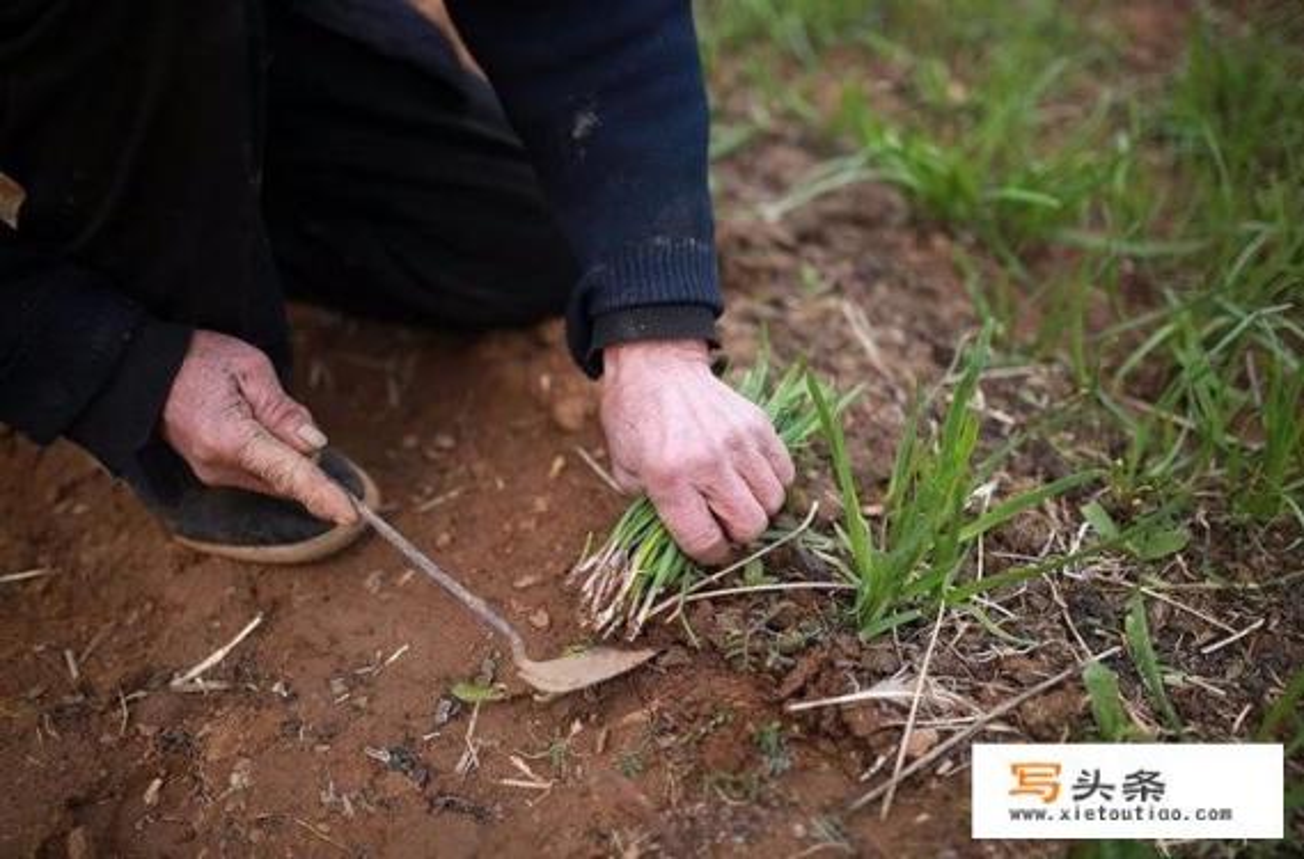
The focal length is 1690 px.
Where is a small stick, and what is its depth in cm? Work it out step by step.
Pixel: (977, 727)
Endpoints: (849, 807), (1119, 647)
Span in the image = √((1119 − 849)² + (807 − 647)²) = 314 px
Physical span ≈ 15.9 cm
Distance = focal length × physical span / span in the image = 1690 × 15.9 / 314 = 85.6 cm
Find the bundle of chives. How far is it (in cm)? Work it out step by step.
Pixel: (652, 541)
Endpoints: (587, 621), (807, 374)
Span in the image = √((807 − 587)² + (621 − 374)²) = 331 px
Physical span ≈ 18.2 cm
Distance = focal length × physical span / span in the image = 1690 × 18.2 / 331 = 92.9 cm
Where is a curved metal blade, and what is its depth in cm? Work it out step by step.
Pixel: (580, 670)
Endpoints: (521, 679), (654, 653)
Span in the image = √((654 − 521)² + (679 − 653)²) = 136 px
Physical span ≈ 7.2 cm
Distance = focal length × physical span / span in the image = 1690 × 7.2 / 136 = 89.5 cm
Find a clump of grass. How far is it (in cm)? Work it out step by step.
Pixel: (924, 509)
Endpoints: (867, 637), (988, 333)
Span in the image = √((988 − 867)² + (637 − 333)²) = 327 px
Physical span ≈ 17.2 cm
Distance = focal length × physical span / span in the image = 1690 × 17.2 / 327 = 88.9 cm
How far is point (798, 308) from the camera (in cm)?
112.9
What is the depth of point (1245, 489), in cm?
96.7
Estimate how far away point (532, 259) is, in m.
1.089
